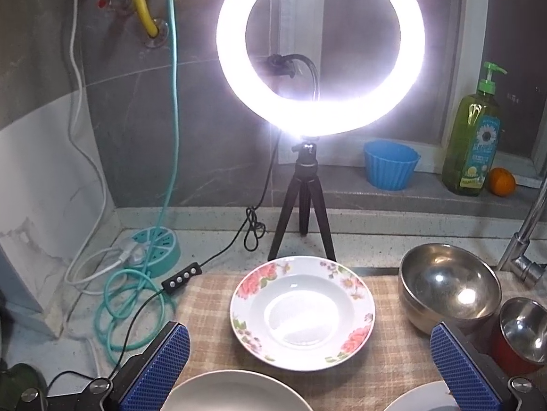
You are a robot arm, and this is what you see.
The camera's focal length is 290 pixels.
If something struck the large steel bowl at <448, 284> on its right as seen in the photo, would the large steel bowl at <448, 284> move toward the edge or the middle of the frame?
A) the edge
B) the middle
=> B
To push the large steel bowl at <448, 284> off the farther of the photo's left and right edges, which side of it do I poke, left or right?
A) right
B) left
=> A
